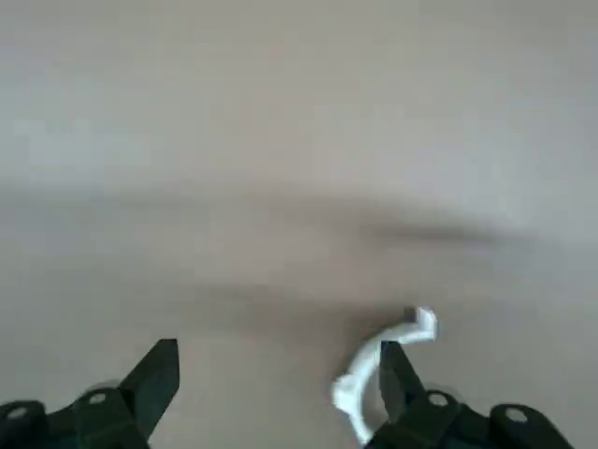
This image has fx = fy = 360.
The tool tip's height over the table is 13.9 centimetres.
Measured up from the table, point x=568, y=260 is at 0.0 centimetres.
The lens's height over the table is 29.0 centimetres.
